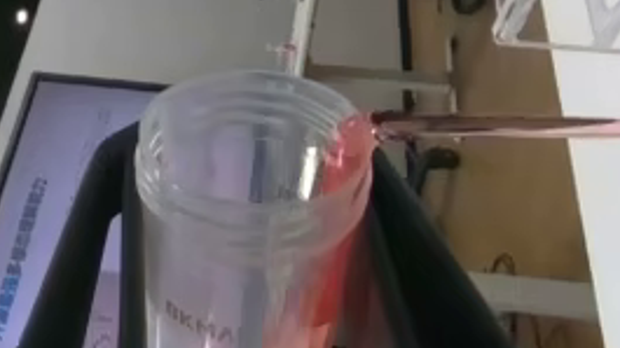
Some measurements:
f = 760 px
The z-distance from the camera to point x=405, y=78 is 3.292 m.
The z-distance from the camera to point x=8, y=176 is 3.207 m.
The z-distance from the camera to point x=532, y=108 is 2.508 m.
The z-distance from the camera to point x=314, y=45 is 4.375 m.
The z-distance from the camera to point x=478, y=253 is 2.863 m.
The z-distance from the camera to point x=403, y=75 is 3.298 m.
